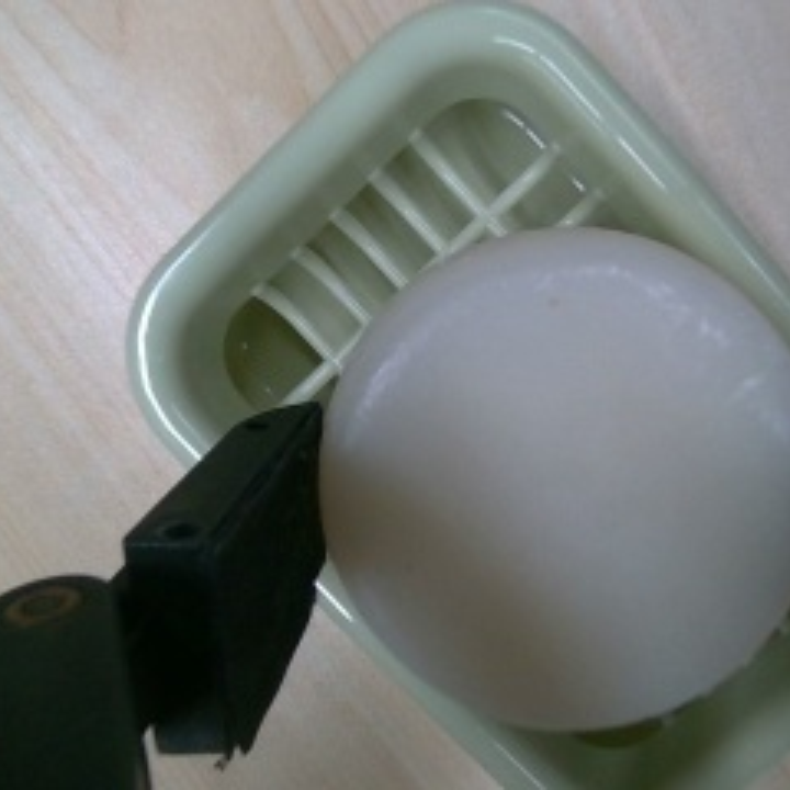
The real-world width of the round white soap located at (574,462) is close to 0.052 m.
The pale green slotted tray located at (475,139) has a depth from the camera of 0.115 m.
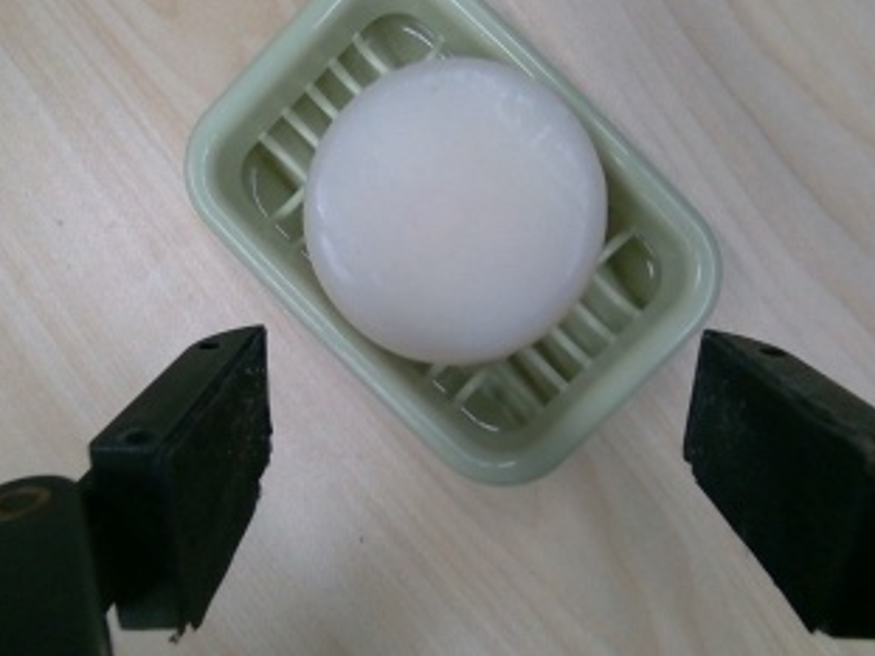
The soap dish located at (505,415) has a depth from the camera of 0.164 m.
